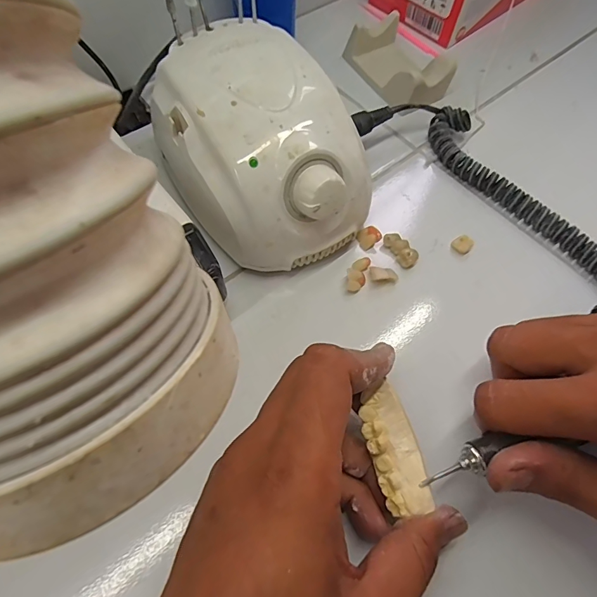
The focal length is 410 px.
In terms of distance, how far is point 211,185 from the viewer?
0.760 ft

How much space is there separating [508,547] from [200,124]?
10.51 inches

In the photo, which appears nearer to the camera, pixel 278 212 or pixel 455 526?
pixel 455 526

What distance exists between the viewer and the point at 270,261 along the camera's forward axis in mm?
252

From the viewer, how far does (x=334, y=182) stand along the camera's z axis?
21.9cm

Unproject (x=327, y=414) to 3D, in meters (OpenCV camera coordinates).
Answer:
(0.011, 0.043, 0.155)

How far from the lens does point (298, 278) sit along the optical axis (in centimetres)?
26.7

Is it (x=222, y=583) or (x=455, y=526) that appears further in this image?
(x=455, y=526)

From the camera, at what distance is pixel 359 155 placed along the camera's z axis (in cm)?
24.6

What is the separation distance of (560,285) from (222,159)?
230mm

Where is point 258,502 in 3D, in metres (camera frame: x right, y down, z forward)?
(-0.014, 0.071, 0.145)

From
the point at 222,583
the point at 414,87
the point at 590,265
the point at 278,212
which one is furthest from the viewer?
the point at 414,87

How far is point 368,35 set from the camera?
0.35 meters

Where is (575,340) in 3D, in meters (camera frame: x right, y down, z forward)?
(0.124, 0.019, 0.185)

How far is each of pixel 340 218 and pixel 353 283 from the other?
0.04 meters

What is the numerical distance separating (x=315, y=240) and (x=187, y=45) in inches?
5.39

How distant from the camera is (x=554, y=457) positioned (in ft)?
0.58

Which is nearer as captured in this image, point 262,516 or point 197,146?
point 262,516

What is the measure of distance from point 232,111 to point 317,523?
19.8 cm

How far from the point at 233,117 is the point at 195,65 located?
4.5cm

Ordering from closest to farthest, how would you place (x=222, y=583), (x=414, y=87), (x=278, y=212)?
(x=222, y=583)
(x=278, y=212)
(x=414, y=87)

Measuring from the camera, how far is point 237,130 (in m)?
0.22

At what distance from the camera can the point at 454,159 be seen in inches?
11.98
